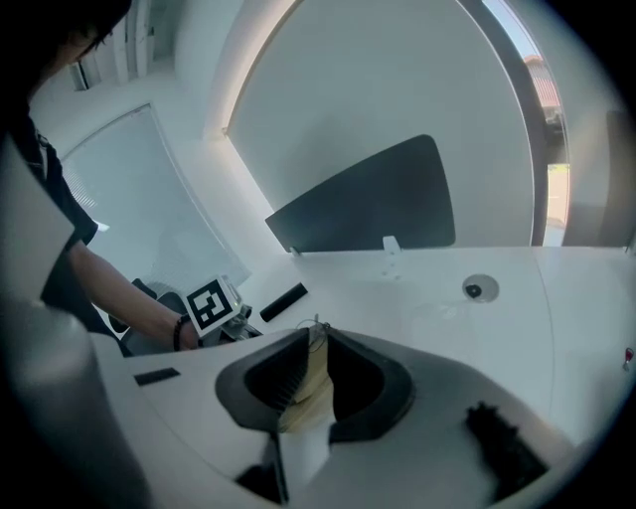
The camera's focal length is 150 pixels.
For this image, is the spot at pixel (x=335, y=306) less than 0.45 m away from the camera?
Yes
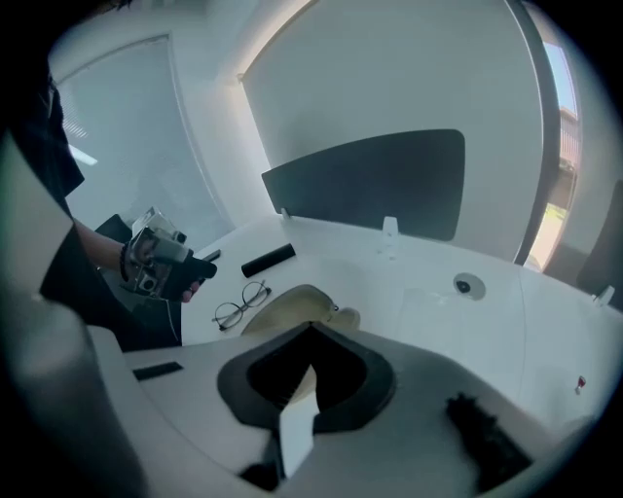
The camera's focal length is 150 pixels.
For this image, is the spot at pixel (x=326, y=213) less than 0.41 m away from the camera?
No
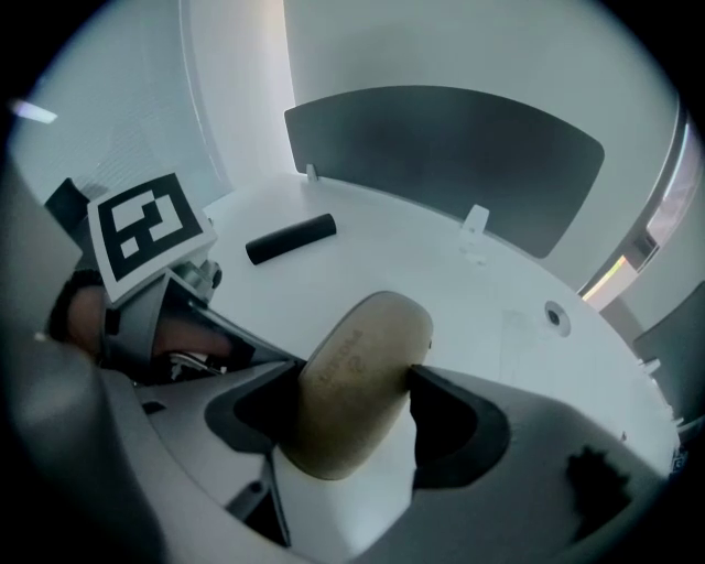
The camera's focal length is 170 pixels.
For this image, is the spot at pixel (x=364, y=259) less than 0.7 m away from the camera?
Yes
